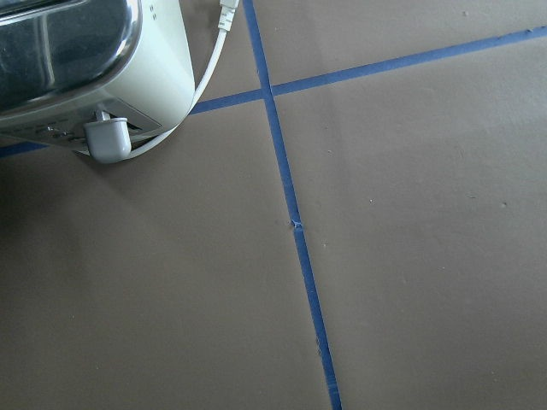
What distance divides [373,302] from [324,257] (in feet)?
0.216

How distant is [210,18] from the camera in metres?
0.385

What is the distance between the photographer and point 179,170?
39.0 cm

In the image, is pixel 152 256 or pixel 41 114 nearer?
pixel 41 114

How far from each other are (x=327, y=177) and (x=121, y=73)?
0.732ft

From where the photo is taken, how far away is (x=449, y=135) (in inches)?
15.34

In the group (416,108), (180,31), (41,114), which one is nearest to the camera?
(41,114)

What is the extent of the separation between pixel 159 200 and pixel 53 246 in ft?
0.375

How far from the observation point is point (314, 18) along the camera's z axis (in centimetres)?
38.7

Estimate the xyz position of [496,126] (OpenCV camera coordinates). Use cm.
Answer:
(21.8, -7.9, 38.9)

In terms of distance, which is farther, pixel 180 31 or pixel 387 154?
pixel 387 154

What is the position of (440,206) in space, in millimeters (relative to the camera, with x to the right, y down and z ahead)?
(164, -1, 392)

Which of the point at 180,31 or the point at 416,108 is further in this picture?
the point at 416,108

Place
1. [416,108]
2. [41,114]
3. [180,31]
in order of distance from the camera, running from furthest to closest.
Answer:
[416,108]
[180,31]
[41,114]

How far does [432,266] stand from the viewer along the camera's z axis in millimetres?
393

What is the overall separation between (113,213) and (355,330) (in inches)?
10.47

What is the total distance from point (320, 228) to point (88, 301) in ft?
0.791

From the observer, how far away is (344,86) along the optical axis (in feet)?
1.275

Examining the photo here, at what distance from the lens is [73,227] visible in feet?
1.283

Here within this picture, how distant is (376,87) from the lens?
0.389 m

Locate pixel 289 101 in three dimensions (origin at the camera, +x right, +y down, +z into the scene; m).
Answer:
(0.015, -0.104, 0.389)

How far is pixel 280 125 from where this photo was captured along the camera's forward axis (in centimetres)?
39.0

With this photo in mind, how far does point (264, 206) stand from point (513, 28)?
29.9 cm
